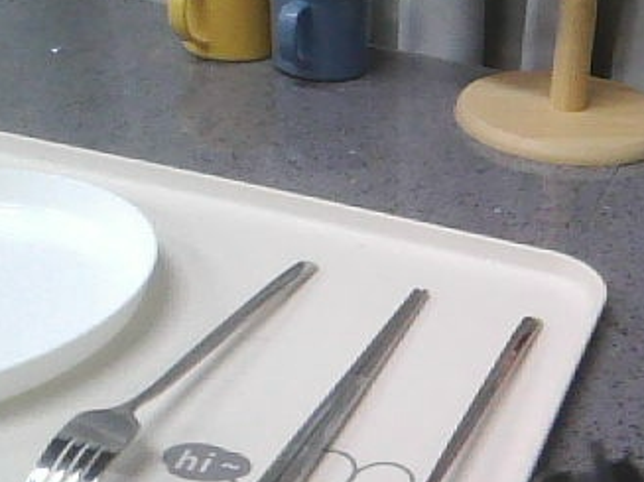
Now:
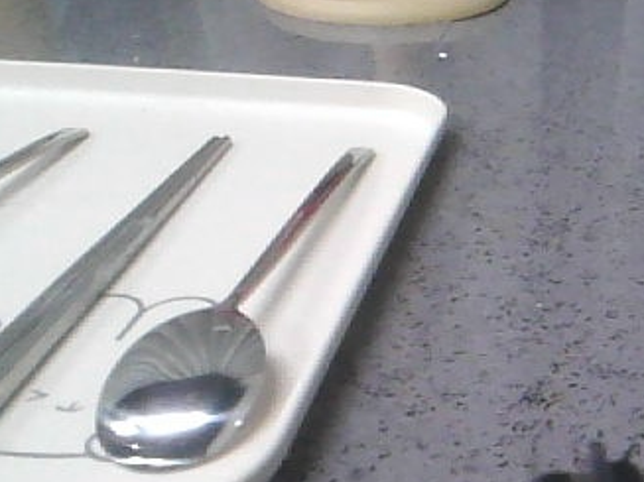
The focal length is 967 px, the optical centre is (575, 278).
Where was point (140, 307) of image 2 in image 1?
[354, 467]
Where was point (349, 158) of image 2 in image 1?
[522, 331]
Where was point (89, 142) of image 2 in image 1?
[318, 277]
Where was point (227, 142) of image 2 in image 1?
[425, 295]
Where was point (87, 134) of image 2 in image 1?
[316, 269]
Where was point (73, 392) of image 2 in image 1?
out of view
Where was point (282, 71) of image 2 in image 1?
[471, 211]
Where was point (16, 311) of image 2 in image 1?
[263, 455]
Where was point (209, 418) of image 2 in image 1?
out of view
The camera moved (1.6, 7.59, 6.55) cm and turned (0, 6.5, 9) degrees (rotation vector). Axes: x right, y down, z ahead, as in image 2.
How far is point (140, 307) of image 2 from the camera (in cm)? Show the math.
Match in image 1: (354, 467)
Lens distortion: small
Without the rotation = (354, 467) rotated by (0, -6.5, -9) degrees = (269, 515)
Parallax in y = 515 − 307 = 208 px
Pixels from centre = 515 − 278 = 237 px
Depth = (focal length × move down − pixels from centre × move ahead) ÷ parallax = (967 × 7.59 − 237 × 6.55) ÷ 208 = (7339.53 − 1552.35) ÷ 208 = 5787.18 ÷ 208 = 27.8 cm
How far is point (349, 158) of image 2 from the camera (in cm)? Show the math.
Match in image 1: (522, 331)
Lens distortion: small
Without the rotation = (522, 331) rotated by (0, -6.5, -9) degrees = (420, 348)
Parallax in y = 348 − 158 = 190 px
Pixels from centre = 348 − 278 = 70 px
Depth = (focal length × move down − pixels from centre × move ahead) ÷ parallax = (967 × 7.59 − 70 × 6.55) ÷ 190 = (7339.53 − 458.5) ÷ 190 = 6881.03 ÷ 190 = 36.2 cm
